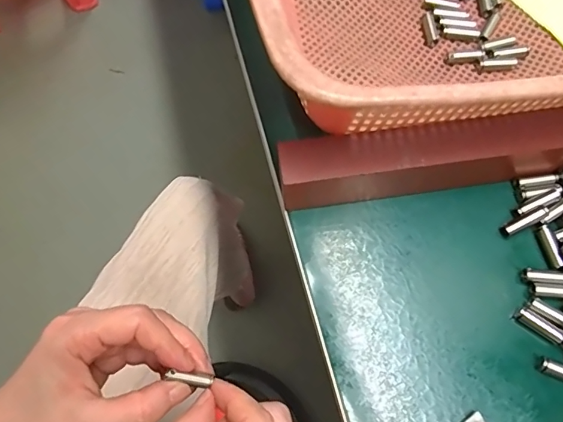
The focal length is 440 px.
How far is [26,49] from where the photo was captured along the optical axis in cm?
138.9

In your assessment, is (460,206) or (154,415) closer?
(154,415)

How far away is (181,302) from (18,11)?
1.343 metres

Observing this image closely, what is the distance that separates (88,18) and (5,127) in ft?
1.405

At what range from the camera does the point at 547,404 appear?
22.2cm

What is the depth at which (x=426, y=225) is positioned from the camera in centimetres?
26.0

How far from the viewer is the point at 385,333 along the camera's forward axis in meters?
0.236

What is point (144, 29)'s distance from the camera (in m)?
1.318

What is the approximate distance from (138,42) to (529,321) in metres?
1.330

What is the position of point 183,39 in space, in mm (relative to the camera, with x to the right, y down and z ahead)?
(-260, -457, 1190)

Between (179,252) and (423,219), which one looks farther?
(179,252)

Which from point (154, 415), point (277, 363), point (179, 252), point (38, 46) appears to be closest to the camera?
point (154, 415)

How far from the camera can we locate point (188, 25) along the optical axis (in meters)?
1.207

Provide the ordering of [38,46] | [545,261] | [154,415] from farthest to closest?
[38,46] → [545,261] → [154,415]

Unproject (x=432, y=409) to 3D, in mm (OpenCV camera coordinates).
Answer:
(76, 100, 220)

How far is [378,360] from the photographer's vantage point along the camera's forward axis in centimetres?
23.1

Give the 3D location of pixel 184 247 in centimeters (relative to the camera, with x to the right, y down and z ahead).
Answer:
(-12.0, 4.5, 55.5)

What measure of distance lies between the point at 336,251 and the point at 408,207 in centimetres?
5.2

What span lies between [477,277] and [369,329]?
6.9 centimetres

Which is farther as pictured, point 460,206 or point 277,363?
point 277,363

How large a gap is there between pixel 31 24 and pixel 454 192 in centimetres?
154.8

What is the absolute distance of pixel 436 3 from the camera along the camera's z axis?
311 mm

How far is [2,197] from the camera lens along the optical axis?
3.651 ft
